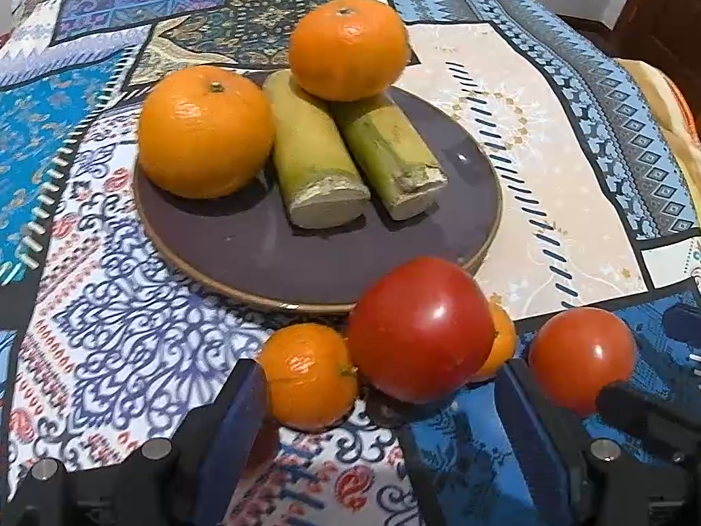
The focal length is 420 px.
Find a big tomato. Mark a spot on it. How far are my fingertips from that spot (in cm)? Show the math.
Where the fingertips would meet: pixel (383, 367), depth ≈ 13.1 cm
Big tomato: pixel (421, 330), depth ≈ 12.1 cm
Forward = object depth - fingertip depth = 12.1 - 13.1 = -1.0 cm
Right of the fingertips ≈ 1.1 cm
Down from the fingertips ≈ -1.4 cm
Total distance = √(forward² + right² + down²) = √((-1.0)² + 1.1² + (-1.4)²) = 2.0 cm
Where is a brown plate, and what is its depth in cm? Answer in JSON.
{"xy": [236, 244], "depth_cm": 17.7}
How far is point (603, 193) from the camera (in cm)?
24.8
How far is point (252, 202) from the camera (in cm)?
19.8
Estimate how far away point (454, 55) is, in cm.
31.2
